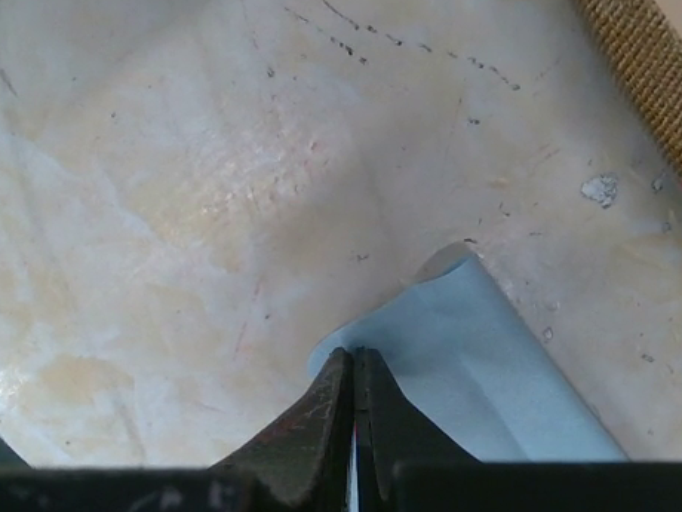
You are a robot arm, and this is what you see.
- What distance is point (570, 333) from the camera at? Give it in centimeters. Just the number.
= 14.8
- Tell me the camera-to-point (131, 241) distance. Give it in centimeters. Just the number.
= 14.5
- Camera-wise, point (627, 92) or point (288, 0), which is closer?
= point (627, 92)
